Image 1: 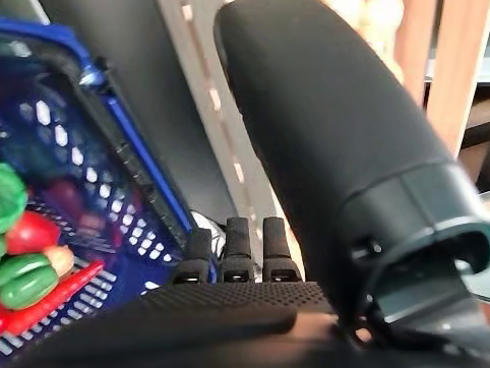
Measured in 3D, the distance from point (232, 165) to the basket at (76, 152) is 16.9 cm.
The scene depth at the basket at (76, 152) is 35.3 cm.
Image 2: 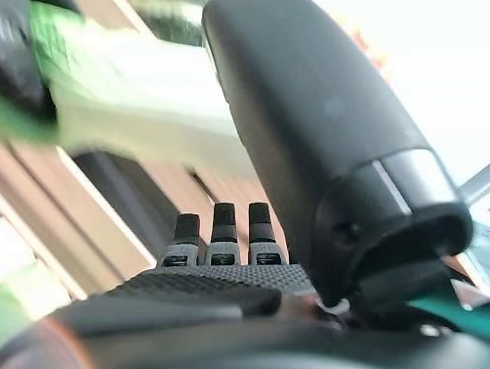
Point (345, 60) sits 6.6 cm from the camera.
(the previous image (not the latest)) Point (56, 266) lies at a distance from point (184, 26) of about 43.4 cm.
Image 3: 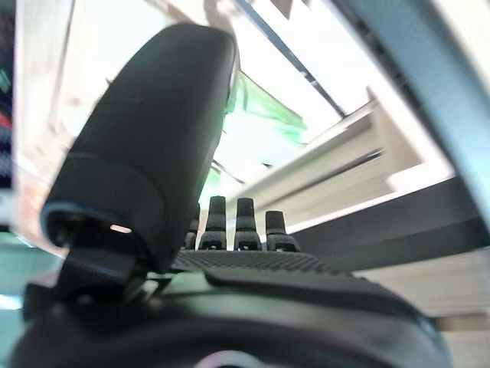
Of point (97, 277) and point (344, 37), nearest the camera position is point (97, 277).
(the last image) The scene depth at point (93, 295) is 4.9 cm.
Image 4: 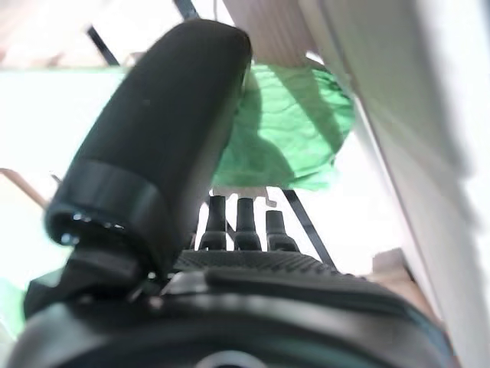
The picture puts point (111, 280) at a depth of 5.0 cm.
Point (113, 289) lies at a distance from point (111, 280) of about 0.2 cm.
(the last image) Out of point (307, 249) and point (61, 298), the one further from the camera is point (307, 249).
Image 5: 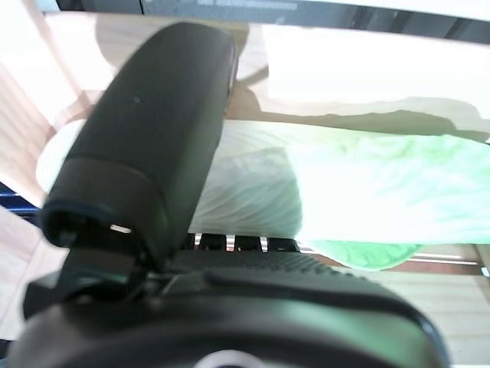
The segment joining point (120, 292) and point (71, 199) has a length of 2.2 cm.
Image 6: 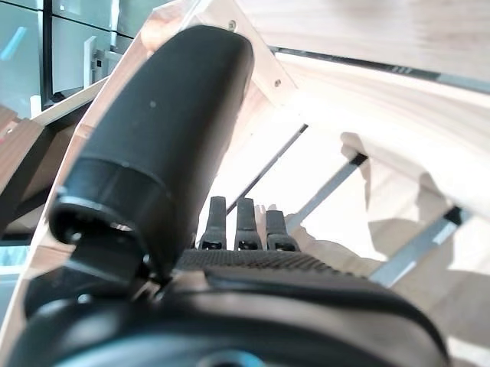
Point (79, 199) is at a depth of 4.8 cm.
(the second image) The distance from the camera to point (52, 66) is 19.7 cm.
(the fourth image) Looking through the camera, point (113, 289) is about 5.0 cm away.
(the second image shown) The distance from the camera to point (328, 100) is 6.1 cm.
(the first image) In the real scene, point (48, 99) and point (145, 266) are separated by 29.5 cm, point to point.
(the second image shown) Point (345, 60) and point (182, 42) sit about 31.5 cm from each other.
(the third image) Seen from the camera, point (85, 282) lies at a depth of 4.9 cm.
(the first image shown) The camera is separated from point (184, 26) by 26.2 cm.
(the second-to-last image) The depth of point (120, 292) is 5.1 cm.
